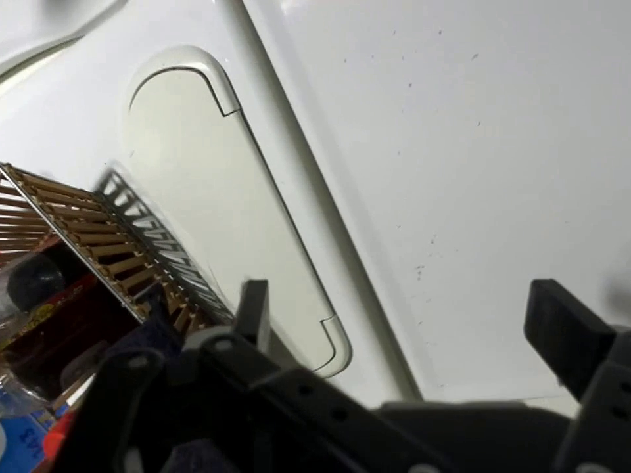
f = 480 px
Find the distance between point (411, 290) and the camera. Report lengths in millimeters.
Its depth is about 423 millimeters.

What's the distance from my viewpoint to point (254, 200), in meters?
It's roughly 0.430 meters from the lens.

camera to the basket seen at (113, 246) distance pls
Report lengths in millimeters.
458 millimeters.

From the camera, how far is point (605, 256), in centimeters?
About 35.4 centimeters.

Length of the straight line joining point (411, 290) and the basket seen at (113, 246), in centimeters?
roughly 28.2 centimeters

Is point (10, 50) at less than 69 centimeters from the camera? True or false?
true

